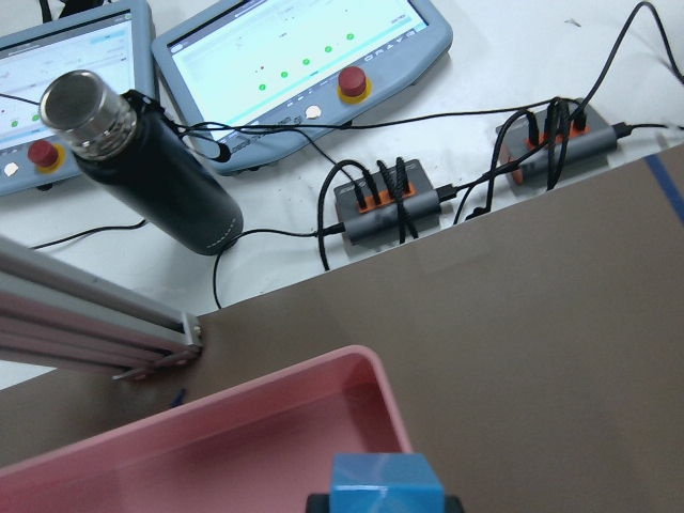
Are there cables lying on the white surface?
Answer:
Yes, several black cables lie across it.
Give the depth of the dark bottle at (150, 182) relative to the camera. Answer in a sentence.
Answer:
It's about 381 mm away.
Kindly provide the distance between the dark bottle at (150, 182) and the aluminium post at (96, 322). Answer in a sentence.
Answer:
I'd say 151 mm.
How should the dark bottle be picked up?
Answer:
Grip its body and keep it upright.
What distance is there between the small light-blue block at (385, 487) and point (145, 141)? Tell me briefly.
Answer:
305 mm
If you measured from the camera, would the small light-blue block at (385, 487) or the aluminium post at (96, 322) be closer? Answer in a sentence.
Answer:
The small light-blue block is closest.
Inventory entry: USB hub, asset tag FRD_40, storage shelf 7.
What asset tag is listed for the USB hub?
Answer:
FRD_40
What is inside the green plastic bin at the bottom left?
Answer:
The bin is pink, not green, and the visible part looks empty.
